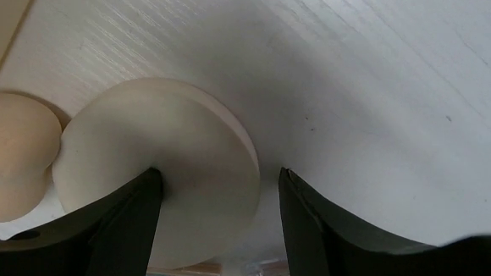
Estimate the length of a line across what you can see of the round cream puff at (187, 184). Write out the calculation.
True span ≈ 8.5 cm
Opposite edges: (77, 113), (249, 224)
Apparent span = √((249 - 77)² + (224 - 113)²) = 205 px
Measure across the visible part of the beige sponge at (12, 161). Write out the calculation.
True span ≈ 5.2 cm
Opposite edges: (12, 93), (12, 220)
Apparent span = 220 - 93 = 127 px
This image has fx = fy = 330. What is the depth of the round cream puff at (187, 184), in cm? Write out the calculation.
Distance from the camera = focal length × true span / apparent span = 330 × 8.5 / 205 = 13.7 cm
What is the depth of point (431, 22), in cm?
12.2
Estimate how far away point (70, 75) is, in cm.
13.4
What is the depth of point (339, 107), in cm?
13.6
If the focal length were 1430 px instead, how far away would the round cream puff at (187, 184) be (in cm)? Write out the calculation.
Distance from the camera = focal length × true span / apparent span = 1430 × 8.5 / 205 = 59.3 cm
